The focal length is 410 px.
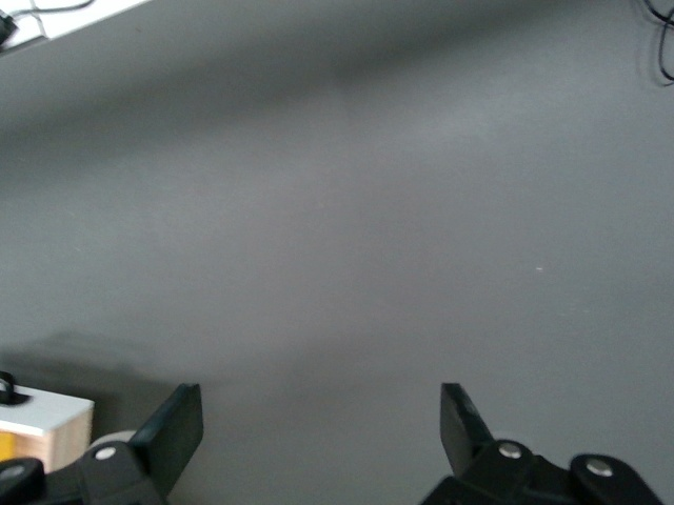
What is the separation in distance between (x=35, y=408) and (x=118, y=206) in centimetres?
29.1

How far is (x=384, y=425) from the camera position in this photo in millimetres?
603

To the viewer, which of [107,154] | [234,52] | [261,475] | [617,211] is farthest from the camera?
[261,475]

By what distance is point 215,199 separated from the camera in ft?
1.93

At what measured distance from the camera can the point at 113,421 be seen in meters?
0.66

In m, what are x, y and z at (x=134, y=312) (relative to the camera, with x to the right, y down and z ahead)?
(-0.319, 0.092, 0.630)

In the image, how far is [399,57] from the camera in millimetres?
531

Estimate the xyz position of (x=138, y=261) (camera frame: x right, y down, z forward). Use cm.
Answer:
(-30.6, 1.1, 61.7)

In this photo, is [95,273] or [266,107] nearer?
[266,107]

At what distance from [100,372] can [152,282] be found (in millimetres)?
182

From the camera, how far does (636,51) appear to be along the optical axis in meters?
0.49

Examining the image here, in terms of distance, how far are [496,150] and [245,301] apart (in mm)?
407

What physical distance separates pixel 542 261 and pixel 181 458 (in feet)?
1.72

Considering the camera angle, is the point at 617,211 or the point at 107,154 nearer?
the point at 617,211

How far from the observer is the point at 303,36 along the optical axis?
542 millimetres

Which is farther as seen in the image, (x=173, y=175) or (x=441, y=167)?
(x=173, y=175)

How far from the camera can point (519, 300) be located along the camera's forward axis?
21.79 inches

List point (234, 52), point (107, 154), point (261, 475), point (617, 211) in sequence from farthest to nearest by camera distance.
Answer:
point (261, 475), point (107, 154), point (234, 52), point (617, 211)

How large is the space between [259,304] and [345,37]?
389 millimetres

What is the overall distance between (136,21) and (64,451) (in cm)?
59.0

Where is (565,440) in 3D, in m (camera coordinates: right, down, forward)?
(0.319, 0.264, 0.571)

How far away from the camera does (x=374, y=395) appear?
59.8 cm

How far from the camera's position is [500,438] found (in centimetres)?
58.2
